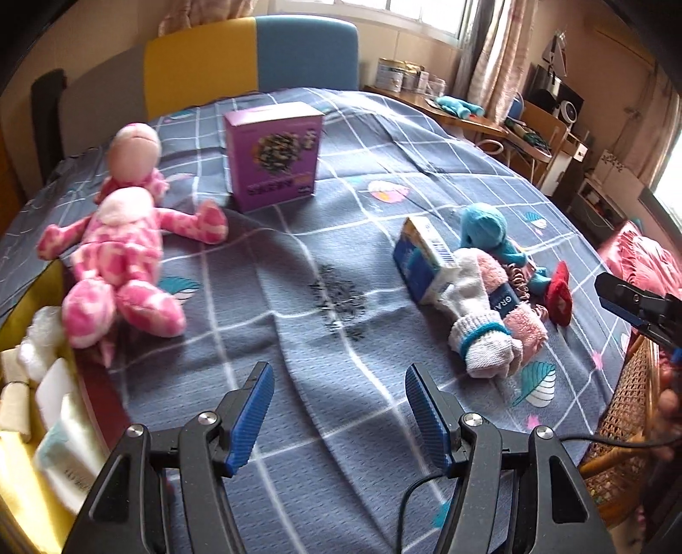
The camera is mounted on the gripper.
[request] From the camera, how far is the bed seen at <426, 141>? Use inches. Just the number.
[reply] 18.8
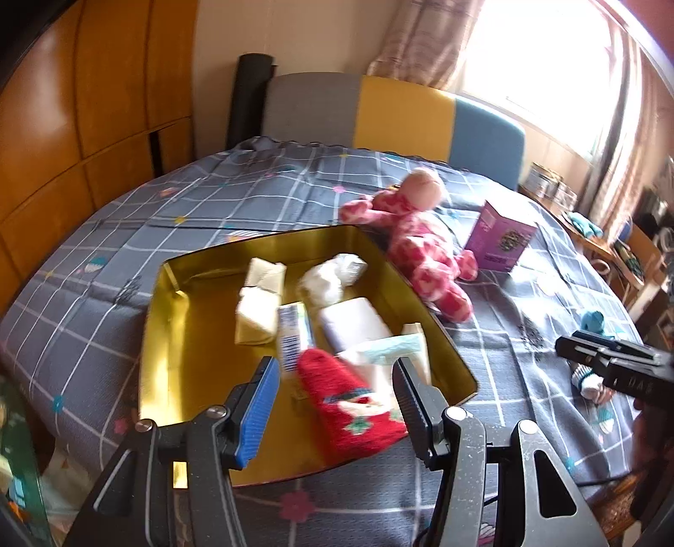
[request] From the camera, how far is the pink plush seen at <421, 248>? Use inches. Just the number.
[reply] 11.5
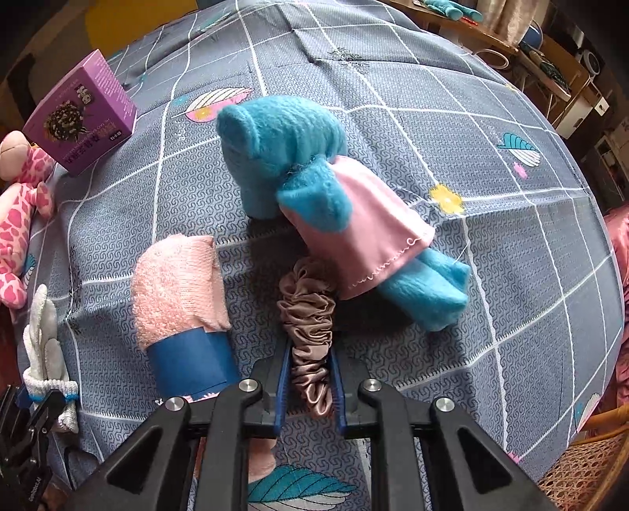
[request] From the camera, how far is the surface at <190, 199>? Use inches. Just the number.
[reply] 6.0
